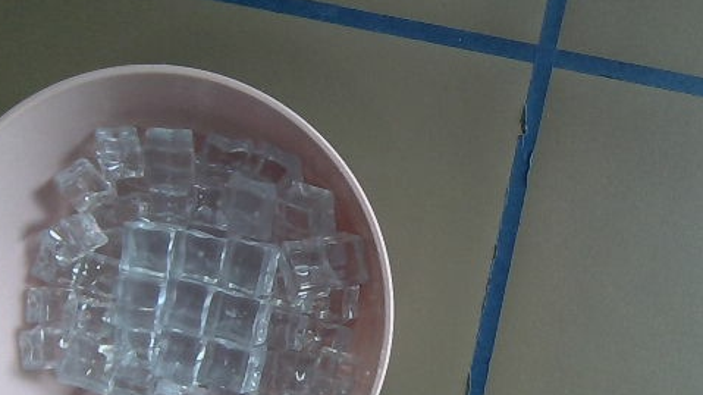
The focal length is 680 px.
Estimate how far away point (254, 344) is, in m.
0.325
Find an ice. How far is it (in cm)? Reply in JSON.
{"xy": [81, 182], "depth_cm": 32.6}
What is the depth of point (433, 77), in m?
0.372
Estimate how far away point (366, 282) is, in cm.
32.6
